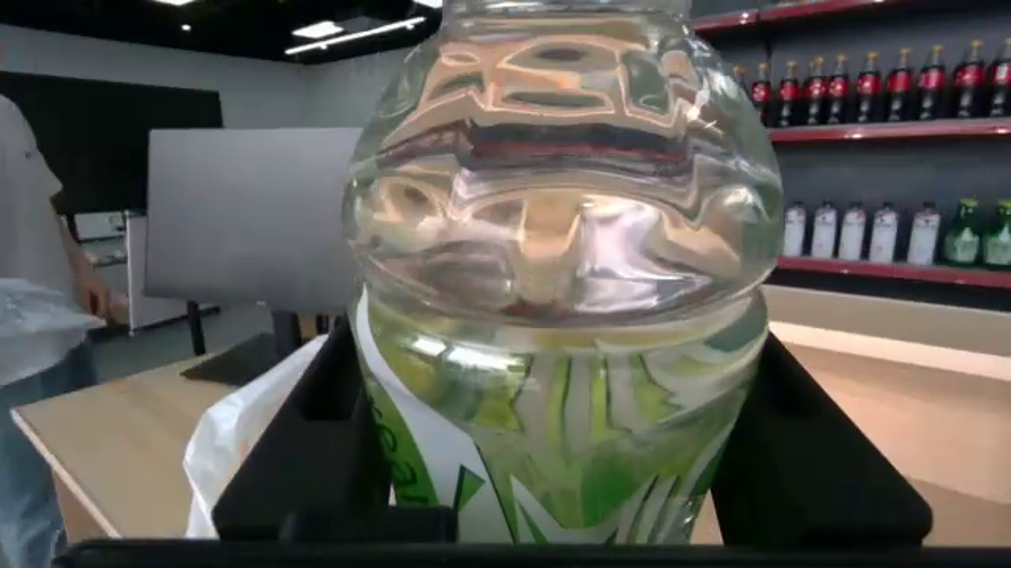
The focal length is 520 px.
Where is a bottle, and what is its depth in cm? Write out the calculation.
Location: (924, 234)
Opposite edges: (919, 263), (930, 203)
Span in pixels = sqrt((930 - 919)**2 + (263 - 203)**2) = 61 px
Physical span ~ 20.1 cm
Distance from the camera = focal length * physical span / span in pixels = 520 * 20.1 / 61 = 171.3 cm
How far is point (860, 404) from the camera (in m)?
0.543
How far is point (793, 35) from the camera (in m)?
1.792
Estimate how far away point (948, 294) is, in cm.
169.0
